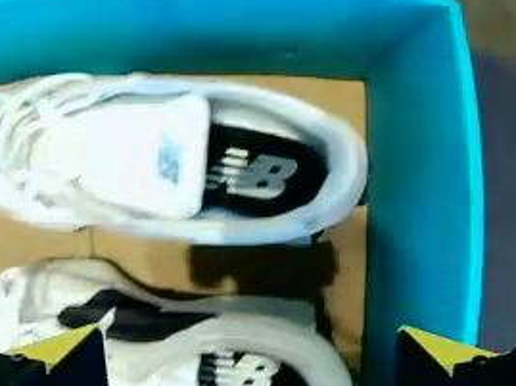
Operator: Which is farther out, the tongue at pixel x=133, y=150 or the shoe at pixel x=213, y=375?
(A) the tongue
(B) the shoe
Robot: B
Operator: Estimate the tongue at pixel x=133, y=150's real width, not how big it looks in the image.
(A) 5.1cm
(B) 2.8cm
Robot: A
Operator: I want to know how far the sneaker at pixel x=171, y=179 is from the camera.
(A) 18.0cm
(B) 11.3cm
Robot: A
